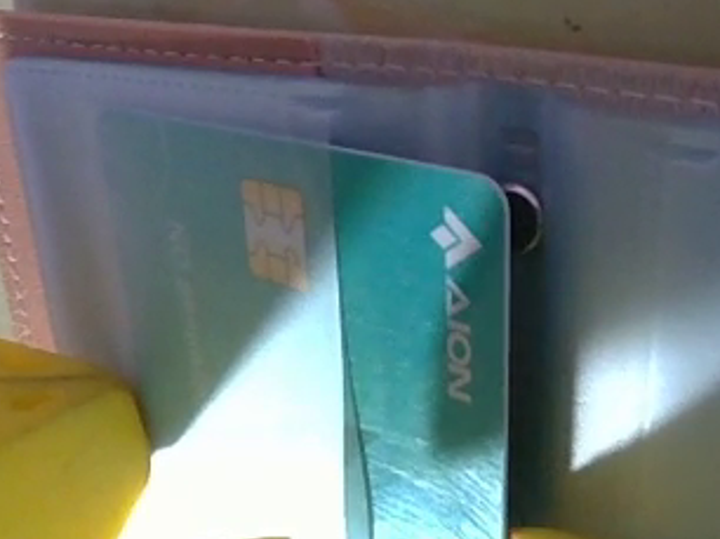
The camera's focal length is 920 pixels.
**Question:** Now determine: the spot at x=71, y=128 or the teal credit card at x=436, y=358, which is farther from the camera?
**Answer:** The spot at x=71, y=128.

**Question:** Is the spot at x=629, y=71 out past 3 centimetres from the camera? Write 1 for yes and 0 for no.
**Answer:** 1

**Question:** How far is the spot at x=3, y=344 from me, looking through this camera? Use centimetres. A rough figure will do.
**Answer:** 12 centimetres.

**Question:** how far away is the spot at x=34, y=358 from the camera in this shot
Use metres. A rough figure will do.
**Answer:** 0.12 metres.

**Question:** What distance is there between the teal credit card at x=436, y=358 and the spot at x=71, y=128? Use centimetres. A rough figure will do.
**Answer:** 6 centimetres.

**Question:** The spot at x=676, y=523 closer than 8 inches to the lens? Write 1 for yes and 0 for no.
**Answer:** 1

